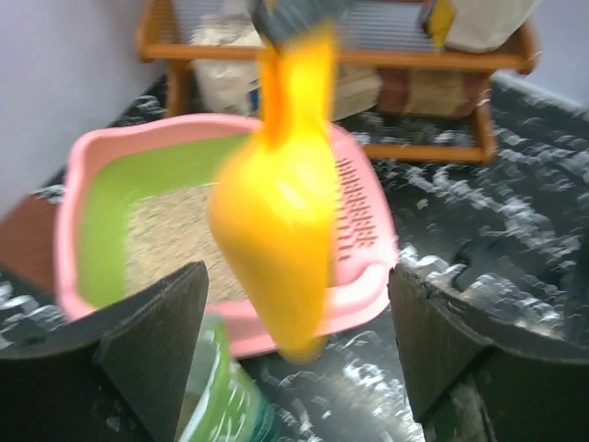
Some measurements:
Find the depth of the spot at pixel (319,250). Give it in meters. approx. 0.156 m
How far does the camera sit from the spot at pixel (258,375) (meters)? approx. 0.452 m
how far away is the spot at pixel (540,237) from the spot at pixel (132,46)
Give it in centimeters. approx. 66.5 cm
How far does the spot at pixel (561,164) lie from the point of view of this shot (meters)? approx. 0.600 m
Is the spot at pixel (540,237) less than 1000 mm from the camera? yep
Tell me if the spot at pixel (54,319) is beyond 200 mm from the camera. yep
